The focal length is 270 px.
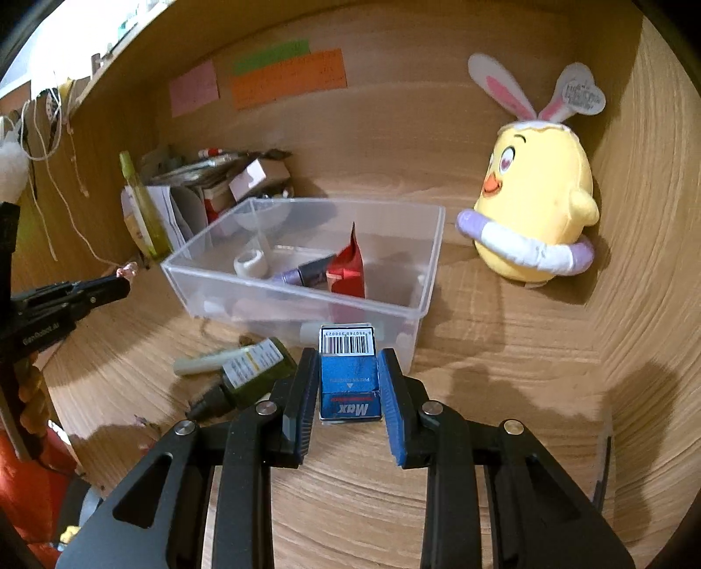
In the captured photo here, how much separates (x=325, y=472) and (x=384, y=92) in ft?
1.372

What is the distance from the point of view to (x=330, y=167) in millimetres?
395

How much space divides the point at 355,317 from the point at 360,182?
0.288 m

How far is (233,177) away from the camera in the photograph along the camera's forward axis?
0.374 meters

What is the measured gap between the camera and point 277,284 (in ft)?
0.614

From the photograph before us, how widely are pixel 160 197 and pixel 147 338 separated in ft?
0.731

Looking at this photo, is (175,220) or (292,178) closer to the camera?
(175,220)

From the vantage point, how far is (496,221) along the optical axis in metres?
0.218

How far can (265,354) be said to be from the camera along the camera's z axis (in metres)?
0.184

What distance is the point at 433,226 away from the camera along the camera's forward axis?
0.904ft

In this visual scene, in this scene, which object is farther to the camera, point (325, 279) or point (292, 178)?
point (292, 178)

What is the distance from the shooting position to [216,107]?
14.59 inches

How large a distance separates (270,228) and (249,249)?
42 mm

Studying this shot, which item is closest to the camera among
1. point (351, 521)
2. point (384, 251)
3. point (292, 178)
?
point (351, 521)

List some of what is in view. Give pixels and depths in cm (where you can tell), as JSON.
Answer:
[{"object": "small blue box", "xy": [348, 381], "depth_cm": 11.1}, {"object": "purple tube", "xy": [298, 273], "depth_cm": 27.9}, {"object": "red packet", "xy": [348, 267], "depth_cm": 19.6}, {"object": "bin", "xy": [433, 244]}, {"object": "white cap", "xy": [249, 262], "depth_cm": 30.3}, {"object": "yellow plush chick", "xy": [534, 215], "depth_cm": 18.7}]

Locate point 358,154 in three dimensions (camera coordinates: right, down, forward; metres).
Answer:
(0.019, -0.202, 0.367)

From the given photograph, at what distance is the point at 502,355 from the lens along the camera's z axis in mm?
199

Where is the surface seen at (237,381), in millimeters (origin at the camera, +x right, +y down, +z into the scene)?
(-74, 63, 168)
